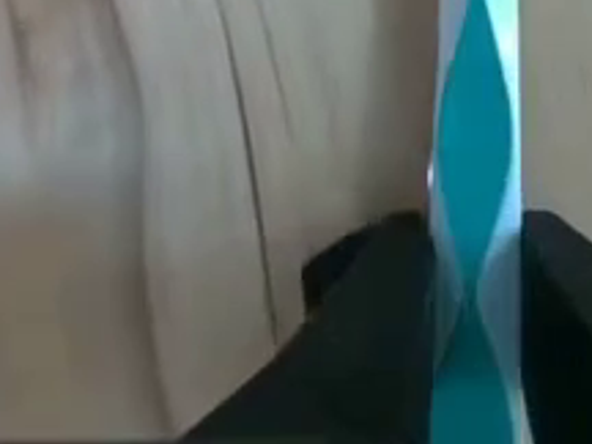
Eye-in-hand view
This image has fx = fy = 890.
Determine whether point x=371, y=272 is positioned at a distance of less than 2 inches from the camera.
no

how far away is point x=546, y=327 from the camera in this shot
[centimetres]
Around 8.9 centimetres.

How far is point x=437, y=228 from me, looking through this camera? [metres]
0.099 metres from the camera.

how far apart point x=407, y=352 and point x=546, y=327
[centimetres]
I get 2.4 centimetres.

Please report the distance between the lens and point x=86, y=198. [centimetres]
Roughly 10.6 centimetres from the viewpoint.

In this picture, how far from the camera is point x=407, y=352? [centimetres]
The camera is 7.2 centimetres from point x=407, y=352.

